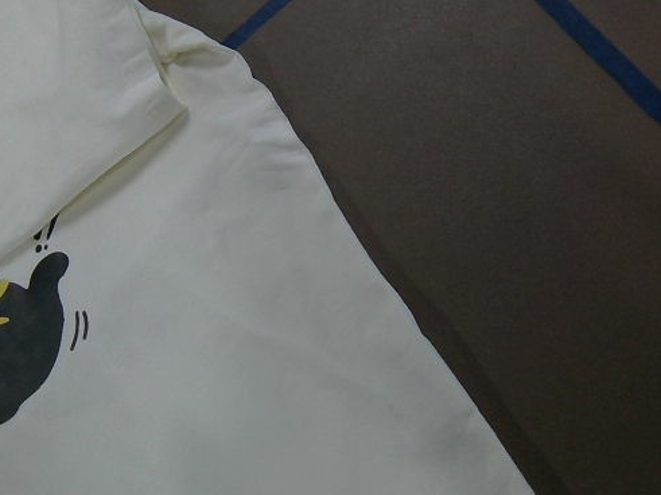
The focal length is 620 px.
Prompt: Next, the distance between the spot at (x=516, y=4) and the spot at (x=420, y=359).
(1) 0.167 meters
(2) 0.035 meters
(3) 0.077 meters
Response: (1) 0.167 meters

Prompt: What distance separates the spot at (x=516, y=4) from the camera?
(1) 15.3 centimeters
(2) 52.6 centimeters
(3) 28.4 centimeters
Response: (3) 28.4 centimeters

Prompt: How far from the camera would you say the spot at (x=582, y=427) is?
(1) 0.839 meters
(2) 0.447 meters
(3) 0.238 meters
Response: (3) 0.238 meters

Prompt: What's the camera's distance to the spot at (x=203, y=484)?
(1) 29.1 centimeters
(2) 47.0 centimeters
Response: (1) 29.1 centimeters

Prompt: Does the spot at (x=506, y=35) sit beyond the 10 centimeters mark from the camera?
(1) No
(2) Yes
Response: (2) Yes

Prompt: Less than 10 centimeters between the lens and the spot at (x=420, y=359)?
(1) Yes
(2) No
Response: (2) No

